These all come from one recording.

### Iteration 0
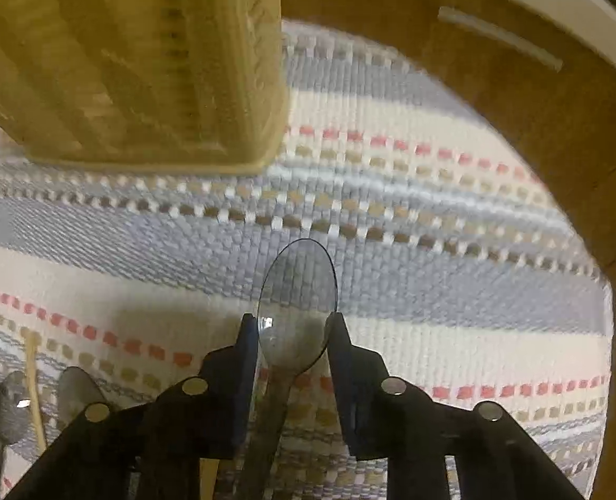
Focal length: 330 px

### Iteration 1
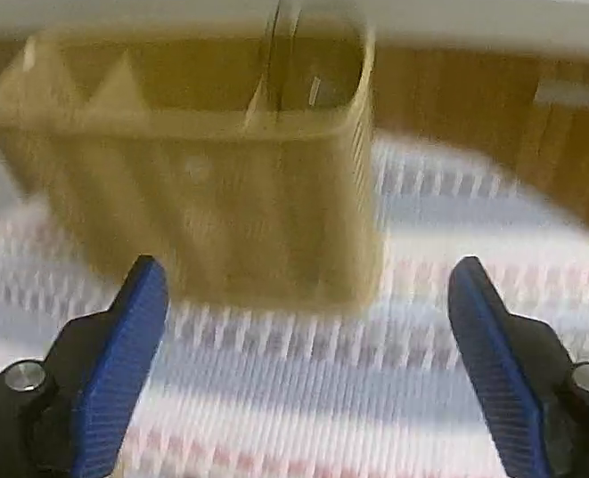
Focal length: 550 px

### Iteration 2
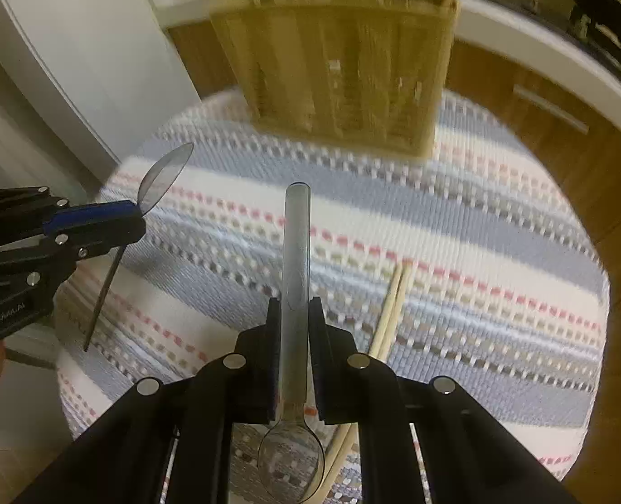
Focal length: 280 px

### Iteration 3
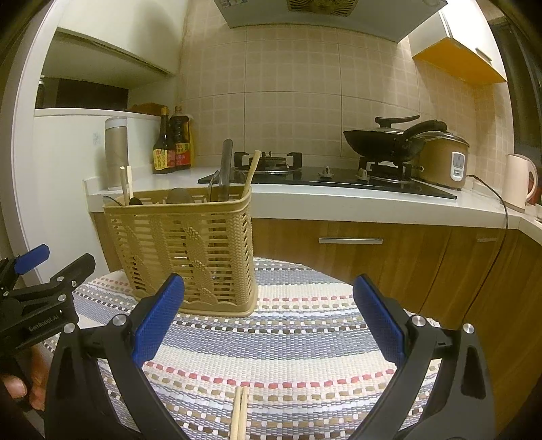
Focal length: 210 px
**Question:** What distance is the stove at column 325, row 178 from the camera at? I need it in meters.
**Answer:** 0.483

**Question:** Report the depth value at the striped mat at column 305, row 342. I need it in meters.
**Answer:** 0.192

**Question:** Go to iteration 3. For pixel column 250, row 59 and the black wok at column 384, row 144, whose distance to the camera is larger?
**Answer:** pixel column 250, row 59

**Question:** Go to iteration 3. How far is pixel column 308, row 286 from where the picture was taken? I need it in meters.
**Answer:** 0.278

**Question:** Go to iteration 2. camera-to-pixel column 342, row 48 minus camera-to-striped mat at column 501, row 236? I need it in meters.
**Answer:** -0.041

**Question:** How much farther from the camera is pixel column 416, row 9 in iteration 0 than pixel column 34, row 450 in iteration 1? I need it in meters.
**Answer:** 0.141

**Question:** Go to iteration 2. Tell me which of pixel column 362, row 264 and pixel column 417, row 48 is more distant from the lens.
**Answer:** pixel column 362, row 264

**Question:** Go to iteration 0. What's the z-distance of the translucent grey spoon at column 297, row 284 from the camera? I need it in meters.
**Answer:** 0.135

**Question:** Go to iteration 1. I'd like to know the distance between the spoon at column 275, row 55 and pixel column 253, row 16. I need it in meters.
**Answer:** 0.168

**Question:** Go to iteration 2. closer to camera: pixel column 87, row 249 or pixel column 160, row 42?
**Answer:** pixel column 87, row 249

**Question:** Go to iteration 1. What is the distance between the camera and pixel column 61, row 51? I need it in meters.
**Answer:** 0.273

